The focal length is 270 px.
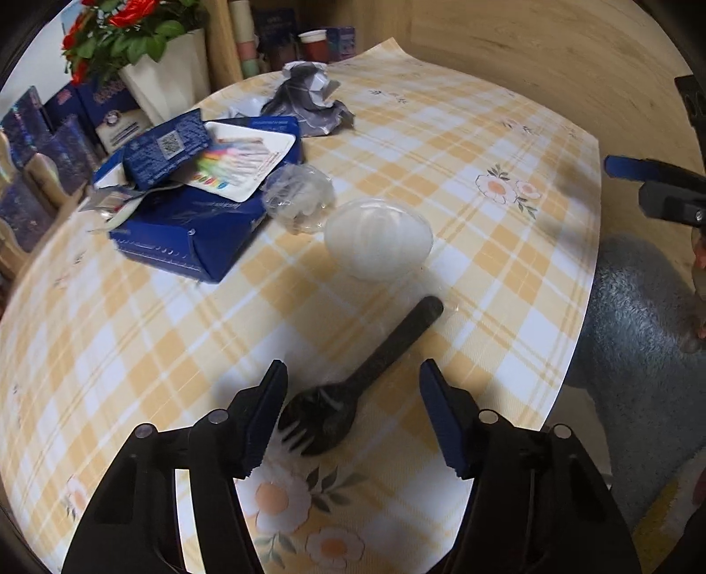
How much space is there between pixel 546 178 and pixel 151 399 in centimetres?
38.5

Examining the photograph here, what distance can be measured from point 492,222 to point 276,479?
0.211 m

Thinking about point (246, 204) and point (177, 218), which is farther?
point (246, 204)

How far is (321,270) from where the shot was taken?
0.159 meters

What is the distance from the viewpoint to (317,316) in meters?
0.144

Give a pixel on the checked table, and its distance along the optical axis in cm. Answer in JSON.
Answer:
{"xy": [507, 247], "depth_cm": 16.6}

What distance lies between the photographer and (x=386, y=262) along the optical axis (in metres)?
0.161

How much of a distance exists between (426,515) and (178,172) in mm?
289

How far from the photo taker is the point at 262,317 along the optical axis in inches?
5.70

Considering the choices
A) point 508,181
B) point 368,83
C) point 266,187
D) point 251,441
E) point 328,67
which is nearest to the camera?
point 251,441

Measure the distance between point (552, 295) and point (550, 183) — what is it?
0.505 ft

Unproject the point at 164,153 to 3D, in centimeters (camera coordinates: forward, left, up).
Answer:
(14.5, 13.7, 10.3)

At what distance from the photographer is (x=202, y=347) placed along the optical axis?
5.34 inches

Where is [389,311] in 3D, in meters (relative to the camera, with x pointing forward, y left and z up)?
(0.145, -0.021, -0.010)

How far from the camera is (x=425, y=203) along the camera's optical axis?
18.7cm

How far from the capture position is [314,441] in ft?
0.365

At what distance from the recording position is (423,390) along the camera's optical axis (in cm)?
10.3

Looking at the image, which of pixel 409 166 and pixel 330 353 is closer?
pixel 330 353
